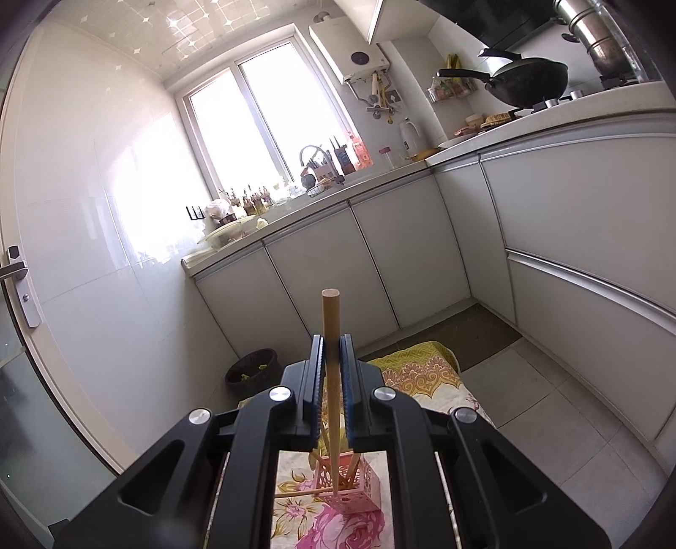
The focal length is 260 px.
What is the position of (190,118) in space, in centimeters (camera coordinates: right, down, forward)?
(-109.5, -123.1, 149.4)

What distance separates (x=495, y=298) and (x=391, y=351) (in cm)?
54.1

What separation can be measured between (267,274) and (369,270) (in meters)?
0.449

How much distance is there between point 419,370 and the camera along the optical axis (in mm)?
569

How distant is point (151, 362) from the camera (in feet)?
2.217

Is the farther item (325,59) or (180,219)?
(325,59)

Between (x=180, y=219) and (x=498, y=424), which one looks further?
(x=180, y=219)

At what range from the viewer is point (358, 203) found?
1.056m

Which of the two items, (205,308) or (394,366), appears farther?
(205,308)

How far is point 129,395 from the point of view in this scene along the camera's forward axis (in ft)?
1.721

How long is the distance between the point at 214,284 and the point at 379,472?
1.048 metres

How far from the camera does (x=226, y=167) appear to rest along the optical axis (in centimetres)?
163.7

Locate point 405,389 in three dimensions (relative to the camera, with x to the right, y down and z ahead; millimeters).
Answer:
(164, 251, 541)

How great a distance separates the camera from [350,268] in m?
1.127

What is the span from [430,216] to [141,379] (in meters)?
1.269

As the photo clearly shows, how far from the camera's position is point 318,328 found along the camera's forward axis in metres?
1.195

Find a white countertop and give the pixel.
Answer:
(549, 123)

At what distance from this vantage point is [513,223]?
631mm
